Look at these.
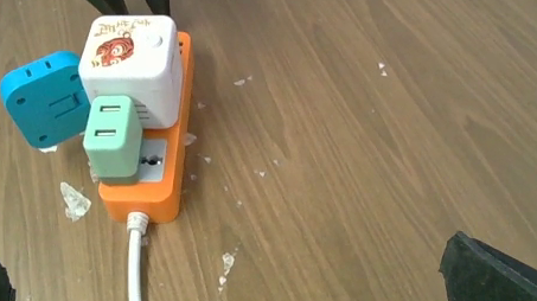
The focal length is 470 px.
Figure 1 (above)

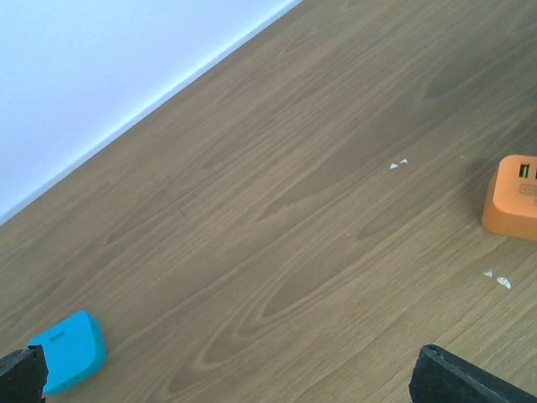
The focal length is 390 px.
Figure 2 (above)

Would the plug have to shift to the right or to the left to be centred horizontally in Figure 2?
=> left
